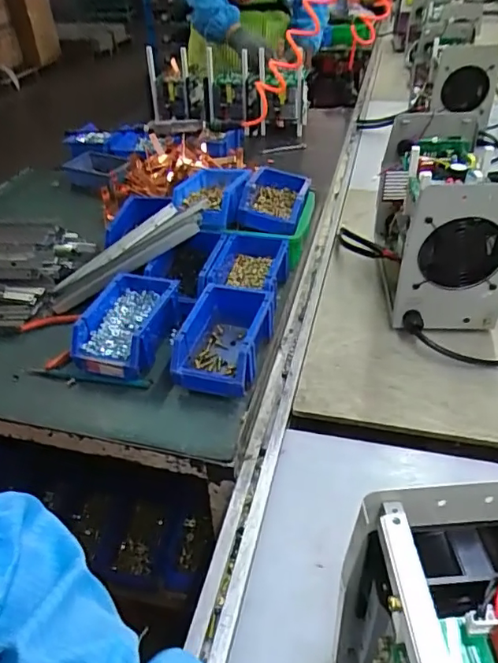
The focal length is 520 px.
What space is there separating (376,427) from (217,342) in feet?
0.833

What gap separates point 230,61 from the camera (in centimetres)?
150.7

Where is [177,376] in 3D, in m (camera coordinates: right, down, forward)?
(-0.092, 0.058, 0.672)

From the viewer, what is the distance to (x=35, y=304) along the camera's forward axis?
820mm

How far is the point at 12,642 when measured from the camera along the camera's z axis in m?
0.255

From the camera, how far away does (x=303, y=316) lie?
85.3 centimetres

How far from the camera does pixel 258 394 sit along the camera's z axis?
710mm

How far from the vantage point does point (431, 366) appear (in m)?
0.742

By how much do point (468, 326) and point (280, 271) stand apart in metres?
0.306

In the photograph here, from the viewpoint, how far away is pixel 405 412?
67.9 centimetres

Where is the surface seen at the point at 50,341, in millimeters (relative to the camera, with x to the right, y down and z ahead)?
(-303, 15, 796)

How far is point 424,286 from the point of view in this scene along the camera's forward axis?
0.743m

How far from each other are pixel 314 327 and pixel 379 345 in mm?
109

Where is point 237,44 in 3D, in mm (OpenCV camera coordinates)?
(-31, -778, 1416)

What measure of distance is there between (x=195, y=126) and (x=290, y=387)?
31.99 inches

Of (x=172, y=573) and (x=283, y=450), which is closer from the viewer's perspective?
(x=283, y=450)

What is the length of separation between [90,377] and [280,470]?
0.289 meters

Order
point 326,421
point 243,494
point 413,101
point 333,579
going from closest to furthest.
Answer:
point 333,579 < point 243,494 < point 326,421 < point 413,101

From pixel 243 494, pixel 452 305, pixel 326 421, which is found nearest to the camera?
pixel 243 494

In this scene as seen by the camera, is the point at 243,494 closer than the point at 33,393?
Yes

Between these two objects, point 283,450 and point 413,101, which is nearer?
point 283,450

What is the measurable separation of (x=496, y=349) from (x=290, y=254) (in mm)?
350

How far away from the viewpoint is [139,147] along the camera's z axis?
128.0cm
